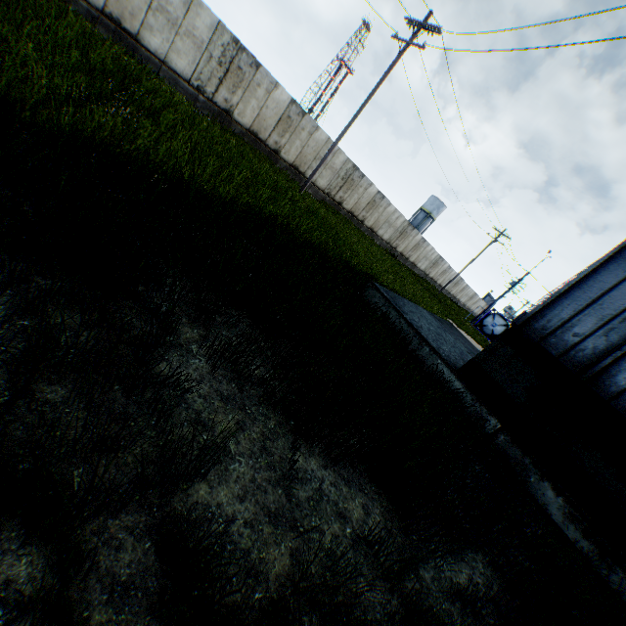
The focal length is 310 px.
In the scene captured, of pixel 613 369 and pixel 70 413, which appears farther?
pixel 613 369

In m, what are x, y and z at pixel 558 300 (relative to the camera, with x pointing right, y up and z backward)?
(5.02, 0.25, -6.41)

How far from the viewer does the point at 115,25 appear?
490 inches

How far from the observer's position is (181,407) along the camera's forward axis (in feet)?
7.82

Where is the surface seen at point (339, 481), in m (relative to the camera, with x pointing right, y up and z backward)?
(0.25, -1.58, -2.92)

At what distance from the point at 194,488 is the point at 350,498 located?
1506 mm

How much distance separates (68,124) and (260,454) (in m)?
4.32

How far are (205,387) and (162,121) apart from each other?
735cm

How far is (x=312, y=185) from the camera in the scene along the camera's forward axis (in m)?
22.5

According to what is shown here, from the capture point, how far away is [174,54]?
13.9m

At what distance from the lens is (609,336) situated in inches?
231

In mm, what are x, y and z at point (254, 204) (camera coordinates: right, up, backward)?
(-1284, 2385, -6906)

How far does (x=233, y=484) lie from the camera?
2195 mm

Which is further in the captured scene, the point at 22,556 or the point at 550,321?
the point at 550,321

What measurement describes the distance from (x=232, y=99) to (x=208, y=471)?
1901 cm

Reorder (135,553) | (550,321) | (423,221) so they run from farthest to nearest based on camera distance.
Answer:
(423,221), (550,321), (135,553)

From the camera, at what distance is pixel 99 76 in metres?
7.07

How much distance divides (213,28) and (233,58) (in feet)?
4.31

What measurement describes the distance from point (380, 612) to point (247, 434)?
1557 mm

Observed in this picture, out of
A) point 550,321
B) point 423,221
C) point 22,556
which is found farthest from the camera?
point 423,221

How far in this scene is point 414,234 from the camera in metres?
33.6

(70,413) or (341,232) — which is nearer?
(70,413)

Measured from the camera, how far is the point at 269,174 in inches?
503
